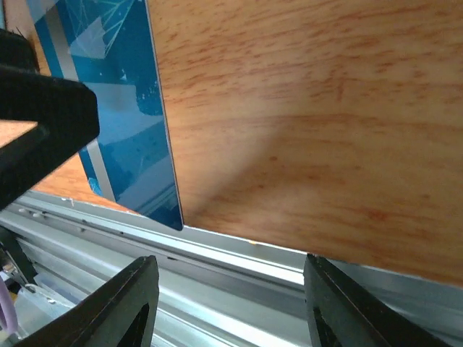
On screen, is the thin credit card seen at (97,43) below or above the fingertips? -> above
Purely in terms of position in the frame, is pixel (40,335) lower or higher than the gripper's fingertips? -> lower
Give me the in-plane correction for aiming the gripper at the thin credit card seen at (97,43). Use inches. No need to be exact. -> left: 2; up: 3
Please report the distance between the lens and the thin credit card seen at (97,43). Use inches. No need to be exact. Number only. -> 3
